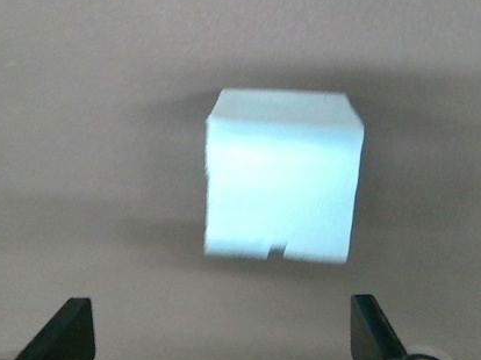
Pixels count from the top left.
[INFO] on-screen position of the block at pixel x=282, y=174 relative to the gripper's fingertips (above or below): Above
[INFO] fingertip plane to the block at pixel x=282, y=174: 0.007 m
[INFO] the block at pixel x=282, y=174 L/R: Right
